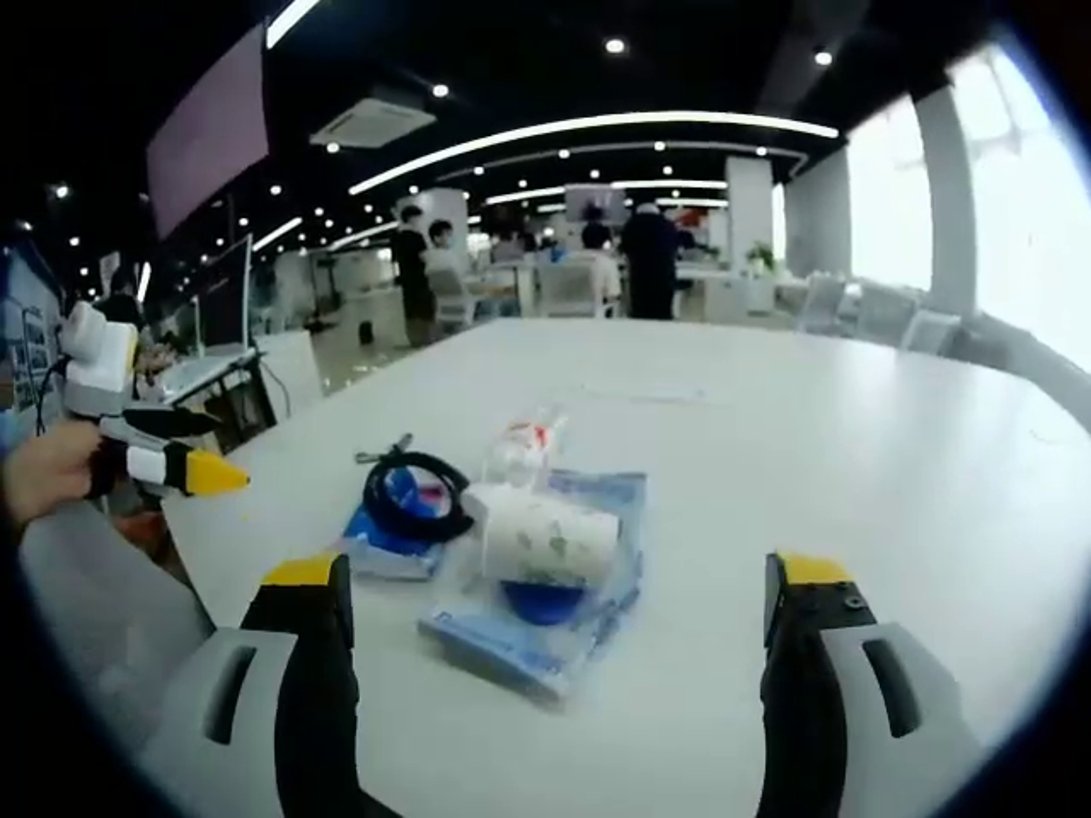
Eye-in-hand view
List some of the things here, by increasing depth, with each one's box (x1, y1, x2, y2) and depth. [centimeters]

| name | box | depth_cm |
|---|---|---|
| blue plastic package | [419, 470, 646, 699] | 19.6 |
| white paper roll | [469, 486, 621, 588] | 20.8 |
| blue plastic package | [341, 469, 445, 581] | 23.9 |
| black coiled cable | [363, 446, 474, 542] | 28.5 |
| clear plastic bag | [482, 404, 568, 489] | 34.7 |
| white chair | [794, 273, 847, 334] | 197.5 |
| white chair | [539, 262, 607, 317] | 258.9 |
| green potted plant | [747, 242, 776, 274] | 268.2 |
| white chair | [428, 269, 481, 329] | 290.1 |

